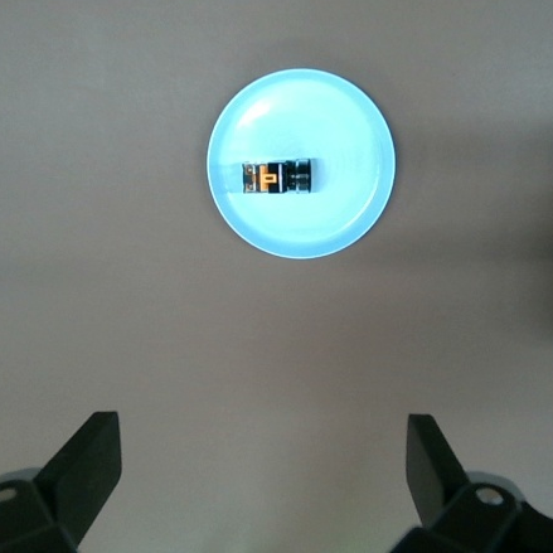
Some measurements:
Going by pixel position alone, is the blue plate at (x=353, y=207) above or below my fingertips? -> above
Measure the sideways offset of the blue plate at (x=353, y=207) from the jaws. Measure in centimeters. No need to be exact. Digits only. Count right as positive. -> 7
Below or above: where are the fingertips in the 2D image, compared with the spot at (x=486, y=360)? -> below
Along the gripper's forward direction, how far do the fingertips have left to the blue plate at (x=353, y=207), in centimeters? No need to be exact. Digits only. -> 35
